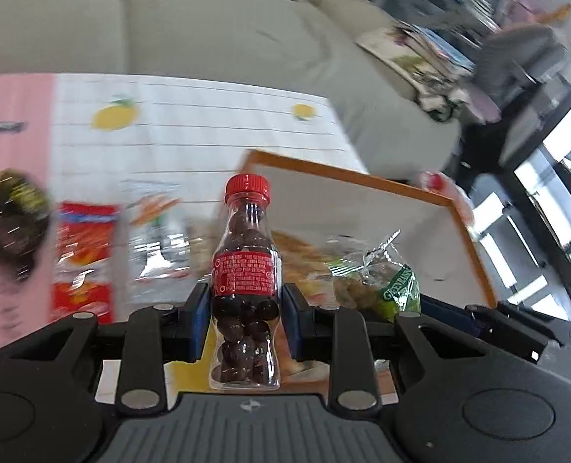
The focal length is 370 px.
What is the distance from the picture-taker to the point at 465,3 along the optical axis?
946 millimetres

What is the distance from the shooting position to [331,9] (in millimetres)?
1148

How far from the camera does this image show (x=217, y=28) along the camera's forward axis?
0.673 meters

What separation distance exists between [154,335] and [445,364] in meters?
0.068

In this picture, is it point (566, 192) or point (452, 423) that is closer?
point (452, 423)

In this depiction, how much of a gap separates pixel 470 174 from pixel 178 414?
4.826 ft

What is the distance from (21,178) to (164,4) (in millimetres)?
588

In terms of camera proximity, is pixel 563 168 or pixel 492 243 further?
pixel 492 243

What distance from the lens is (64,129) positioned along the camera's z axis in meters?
0.379

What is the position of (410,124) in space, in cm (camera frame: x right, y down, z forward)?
(34.4, -28.6, 93.6)

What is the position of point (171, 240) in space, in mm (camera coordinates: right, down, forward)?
(-105, 9, 331)

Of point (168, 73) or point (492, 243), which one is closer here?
point (168, 73)

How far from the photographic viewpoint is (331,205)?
0.413 meters

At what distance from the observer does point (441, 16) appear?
46.88 inches

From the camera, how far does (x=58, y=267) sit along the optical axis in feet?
0.942

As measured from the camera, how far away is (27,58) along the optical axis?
1.364 feet

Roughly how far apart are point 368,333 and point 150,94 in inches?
19.53

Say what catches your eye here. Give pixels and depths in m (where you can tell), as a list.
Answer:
- clear white packet (159, 246)
- dark snack bag (14, 226): 0.263 m
- orange box (352, 177): 0.381 m
- red packet (85, 261): 0.301 m
- raisin bag (389, 283)
